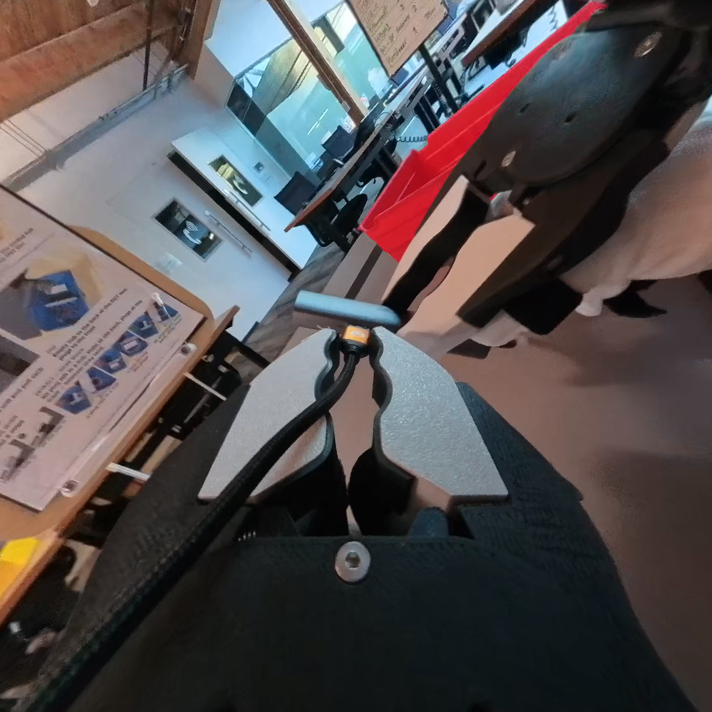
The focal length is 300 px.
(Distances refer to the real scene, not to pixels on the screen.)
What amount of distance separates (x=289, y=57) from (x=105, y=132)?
10.100 feet

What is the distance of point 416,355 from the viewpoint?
0.11 metres

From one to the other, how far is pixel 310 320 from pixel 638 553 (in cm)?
18.1

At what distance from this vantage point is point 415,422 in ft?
0.26

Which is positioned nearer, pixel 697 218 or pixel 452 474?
pixel 452 474

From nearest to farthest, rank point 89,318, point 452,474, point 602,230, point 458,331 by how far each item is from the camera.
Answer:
1. point 452,474
2. point 602,230
3. point 458,331
4. point 89,318

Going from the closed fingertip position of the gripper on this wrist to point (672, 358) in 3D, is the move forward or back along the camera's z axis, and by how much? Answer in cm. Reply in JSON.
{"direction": "forward", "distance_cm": 1.8}

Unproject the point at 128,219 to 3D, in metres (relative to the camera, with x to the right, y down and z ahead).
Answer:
(-2.955, -1.778, 3.886)

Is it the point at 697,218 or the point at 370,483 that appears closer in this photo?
the point at 697,218

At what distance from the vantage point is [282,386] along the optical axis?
0.09m

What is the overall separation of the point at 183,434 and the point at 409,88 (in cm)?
357.1

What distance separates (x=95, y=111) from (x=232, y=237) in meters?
2.00

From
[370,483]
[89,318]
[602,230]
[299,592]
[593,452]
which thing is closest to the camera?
[299,592]

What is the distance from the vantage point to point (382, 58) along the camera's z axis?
1110 mm

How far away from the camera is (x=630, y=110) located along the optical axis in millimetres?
83

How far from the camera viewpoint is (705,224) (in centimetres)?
10.2

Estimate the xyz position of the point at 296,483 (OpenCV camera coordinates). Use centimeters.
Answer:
(-1.3, 2.8, 6.6)

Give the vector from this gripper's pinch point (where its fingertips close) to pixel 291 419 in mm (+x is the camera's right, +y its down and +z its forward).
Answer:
(-17, 27, -62)

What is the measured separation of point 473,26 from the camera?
4.14 meters

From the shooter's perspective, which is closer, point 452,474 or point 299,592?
point 299,592

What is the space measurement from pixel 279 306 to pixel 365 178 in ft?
6.94

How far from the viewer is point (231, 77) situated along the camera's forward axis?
4.28 m

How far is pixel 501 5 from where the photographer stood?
4.057 feet

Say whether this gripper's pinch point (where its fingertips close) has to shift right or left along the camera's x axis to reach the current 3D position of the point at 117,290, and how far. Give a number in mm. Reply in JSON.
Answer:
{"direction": "left", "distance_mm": 316}

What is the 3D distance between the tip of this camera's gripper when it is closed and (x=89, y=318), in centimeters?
41.1

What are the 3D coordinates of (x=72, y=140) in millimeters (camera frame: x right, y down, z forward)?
(-3178, -2414, 3344)

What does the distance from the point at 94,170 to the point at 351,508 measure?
530.9 cm
